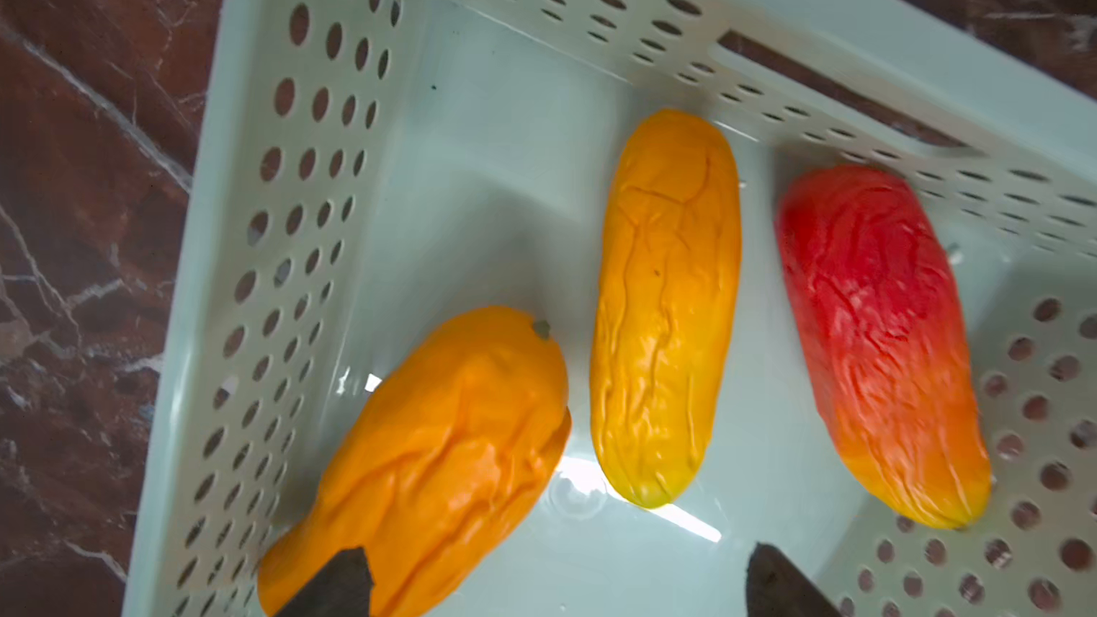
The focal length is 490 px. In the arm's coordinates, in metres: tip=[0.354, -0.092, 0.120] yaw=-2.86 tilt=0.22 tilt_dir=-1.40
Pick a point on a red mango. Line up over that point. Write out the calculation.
Red mango: pixel (875, 340)
Where the gripper would land: (551, 427)
Gap right in the picture: about 0.099 m
Gap up in the picture: about 0.023 m
Picture right, in the arm's axes = (cos(yaw), sin(yaw)) = (cos(-2.86), sin(-2.86)) = (-0.961, -0.278)
Picture up, in the arm's axes = (-sin(yaw), cos(yaw)) = (0.278, -0.961)
Move = gap right * picture right + gap up * picture up = 0.099 * (-0.961, -0.278) + 0.023 * (0.278, -0.961) = (-0.089, -0.050) m
Target = tip + move = (0.354, -0.092) + (-0.089, -0.050) = (0.265, -0.142) m
Length of the move = sqrt((-0.089)^2 + (-0.050)^2) = 0.102 m
Lined up to begin with (within 0.02 m)? 0.102 >= 0.02, so no
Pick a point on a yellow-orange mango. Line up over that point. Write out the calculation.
Yellow-orange mango: pixel (668, 312)
Where the gripper would land: (551, 427)
Gap right in the picture: about 0.035 m
Gap up in the picture: about 0.032 m
Picture right, in the arm's axes = (cos(yaw), sin(yaw)) = (cos(-2.86), sin(-2.86)) = (-0.961, -0.278)
Picture up, in the arm's axes = (-sin(yaw), cos(yaw)) = (0.278, -0.961)
Move = gap right * picture right + gap up * picture up = 0.035 * (-0.961, -0.278) + 0.032 * (0.278, -0.961) = (-0.025, -0.040) m
Target = tip + move = (0.354, -0.092) + (-0.025, -0.040) = (0.329, -0.132) m
Length of the move = sqrt((-0.025)^2 + (-0.040)^2) = 0.047 m
Lined up to begin with (within 0.02 m)? 0.047 >= 0.02, so no
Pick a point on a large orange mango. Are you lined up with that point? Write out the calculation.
Large orange mango: pixel (434, 468)
Where the gripper would land: (551, 427)
Gap right in the picture: about -0.036 m
Gap up in the picture: about -0.008 m
Picture right, in the arm's axes = (cos(yaw), sin(yaw)) = (cos(-2.86), sin(-2.86)) = (-0.961, -0.278)
Picture up, in the arm's axes = (-sin(yaw), cos(yaw)) = (0.278, -0.961)
Move = gap right * picture right + gap up * picture up = -0.036 * (-0.961, -0.278) + (-0.008) * (0.278, -0.961) = (0.032, 0.018) m
Target = tip + move = (0.354, -0.092) + (0.032, 0.018) = (0.386, -0.074) m
Length of the move = sqrt(0.032^2 + 0.018^2) = 0.037 m
Lined up (within 0.02 m)? 0.037 >= 0.02, so no
